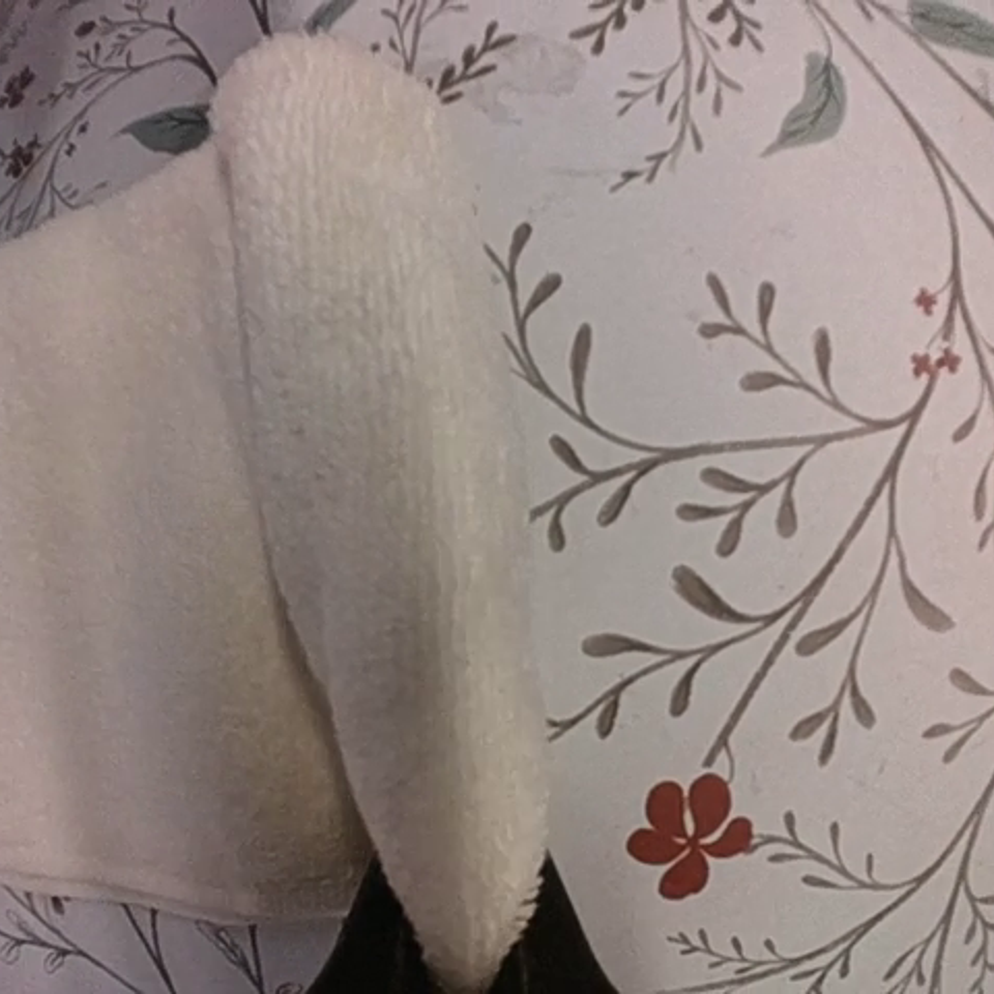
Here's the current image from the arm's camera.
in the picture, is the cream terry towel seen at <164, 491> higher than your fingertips Yep
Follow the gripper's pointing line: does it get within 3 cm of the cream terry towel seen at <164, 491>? Nope
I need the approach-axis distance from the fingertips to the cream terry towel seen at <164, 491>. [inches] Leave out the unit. 1.5
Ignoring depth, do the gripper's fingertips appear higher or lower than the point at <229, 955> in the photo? Higher
